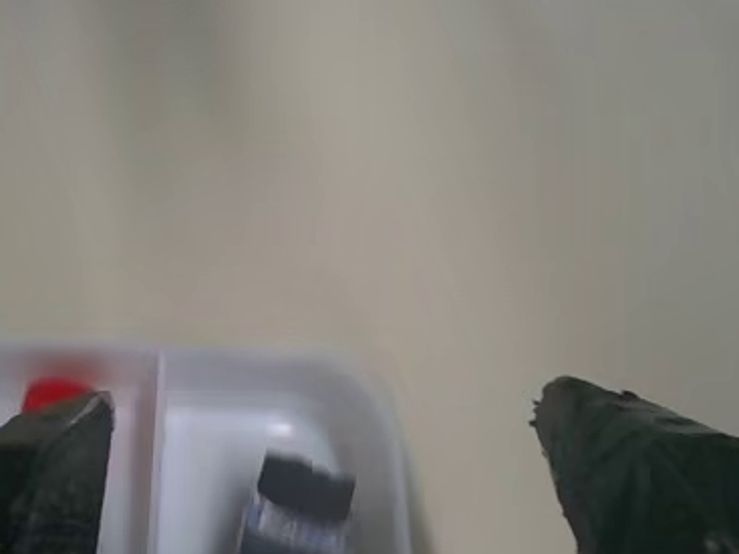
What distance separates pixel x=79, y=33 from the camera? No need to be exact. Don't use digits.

twenty-one centimetres

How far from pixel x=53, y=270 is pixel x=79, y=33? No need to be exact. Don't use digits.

eight centimetres

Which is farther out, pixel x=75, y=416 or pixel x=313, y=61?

pixel x=313, y=61

